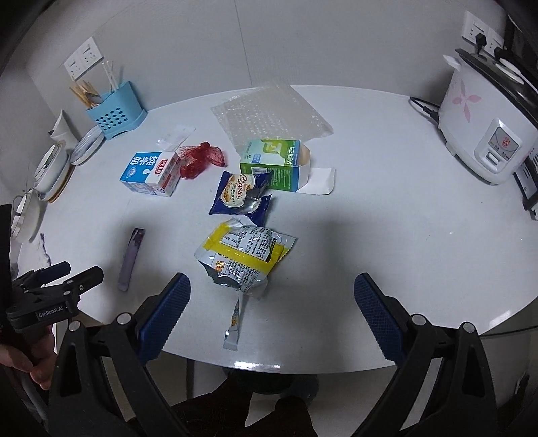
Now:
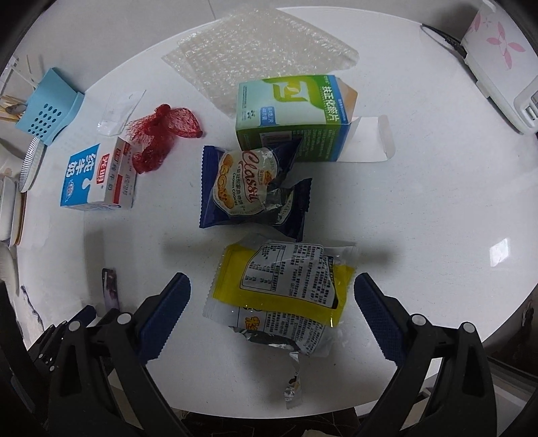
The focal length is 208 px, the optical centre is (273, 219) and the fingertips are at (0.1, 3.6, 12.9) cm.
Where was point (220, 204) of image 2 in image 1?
[223, 199]
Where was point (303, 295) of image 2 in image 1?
[252, 252]
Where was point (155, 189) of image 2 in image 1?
[189, 189]
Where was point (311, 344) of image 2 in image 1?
[249, 285]
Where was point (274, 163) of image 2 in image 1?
[253, 181]
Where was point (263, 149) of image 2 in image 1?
[250, 174]
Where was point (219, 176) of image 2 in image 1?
[226, 186]
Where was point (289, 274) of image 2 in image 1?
[247, 239]
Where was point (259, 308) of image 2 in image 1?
[226, 256]
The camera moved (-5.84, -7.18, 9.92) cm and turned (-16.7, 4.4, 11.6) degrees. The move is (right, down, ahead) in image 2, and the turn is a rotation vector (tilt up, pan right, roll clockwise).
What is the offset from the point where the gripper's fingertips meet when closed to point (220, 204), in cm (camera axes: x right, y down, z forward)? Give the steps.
Same point in image 1: (223, 199)
Lens distortion: small
With the camera's turn undone = (223, 199) rotated by (16.7, -4.4, -11.6) degrees = (192, 147)
Disparity in y = 147 - 204 = -57 px
Pixels from centre = 147 - 219 = -72 px
Depth = (focal length * move down - pixels from centre * move ahead) / disparity = (208 * (-7.18) - (-72) * 9.92) / (-57) = (-1493.44 - (-714.24)) / (-57) = -779.2 / (-57) = 13.7 cm
Right of the camera = (x - centre x) * depth / focal length = (220 - 273) * 13.7 / 208 = -3.5 cm
Down from the camera = (y - centre y) * depth / focal length = (204 - 219) * 13.7 / 208 = -1.0 cm
Offset = (right, down, depth) - fingertips = (-3.5, -1.0, 13.7) - (0.1, 3.6, 12.9) = (-3.6, -4.6, 0.8) cm
Is that point where the fingertips would close? no
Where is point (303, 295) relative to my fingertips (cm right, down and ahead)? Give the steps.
Same point in image 1: (252, 252)
Lens distortion: small
With the camera's turn undone = (252, 252) rotated by (16.7, -4.4, -11.6) degrees = (237, 197)
Disparity in y = 197 - 295 = -98 px
Pixels from centre = 197 - 219 = -22 px
Depth = (focal length * move down - pixels from centre * move ahead) / disparity = (208 * (-7.18) - (-22) * 9.92) / (-98) = (-1493.44 - (-218.24)) / (-98) = -1275.2 / (-98) = 13.0 cm
Right of the camera ≈ 1.9 cm
Down from the camera ≈ 5.0 cm
Offset = (right, down, depth) - fingertips = (1.9, 5.0, 13.0) - (0.1, 3.6, 12.9) = (1.8, 1.4, 0.1) cm
Is that point where the fingertips would close? maybe
